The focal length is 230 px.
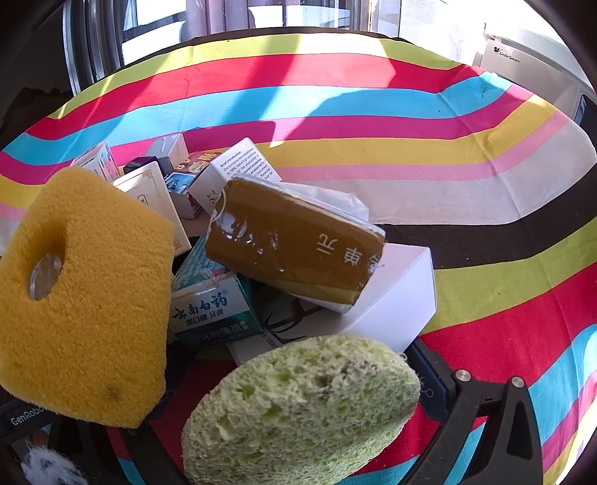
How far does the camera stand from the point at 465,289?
5.40 inches

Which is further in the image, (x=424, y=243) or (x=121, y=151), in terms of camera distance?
(x=121, y=151)

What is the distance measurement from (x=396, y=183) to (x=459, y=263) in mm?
97

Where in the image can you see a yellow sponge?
(82,299)

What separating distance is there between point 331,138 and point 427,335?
0.22 metres

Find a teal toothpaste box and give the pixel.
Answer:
(213, 302)

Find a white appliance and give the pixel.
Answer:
(522, 63)

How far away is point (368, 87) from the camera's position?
0.25 m

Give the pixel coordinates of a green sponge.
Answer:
(299, 410)

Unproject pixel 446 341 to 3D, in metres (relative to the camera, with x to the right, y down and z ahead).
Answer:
(0.097, 0.055, 0.115)

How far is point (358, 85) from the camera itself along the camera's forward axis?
24.9cm

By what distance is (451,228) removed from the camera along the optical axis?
17.3cm

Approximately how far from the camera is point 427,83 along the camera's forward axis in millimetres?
238

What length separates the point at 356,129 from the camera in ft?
0.78

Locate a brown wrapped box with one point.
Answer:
(295, 250)

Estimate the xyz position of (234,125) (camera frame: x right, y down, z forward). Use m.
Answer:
(-0.075, -0.160, 0.246)

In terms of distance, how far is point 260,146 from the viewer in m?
0.24

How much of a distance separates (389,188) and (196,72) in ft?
1.01

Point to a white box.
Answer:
(396, 302)

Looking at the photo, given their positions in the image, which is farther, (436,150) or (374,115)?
(374,115)

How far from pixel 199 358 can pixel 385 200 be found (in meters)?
0.19

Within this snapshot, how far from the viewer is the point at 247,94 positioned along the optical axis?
0.812ft

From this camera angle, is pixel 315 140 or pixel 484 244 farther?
pixel 315 140
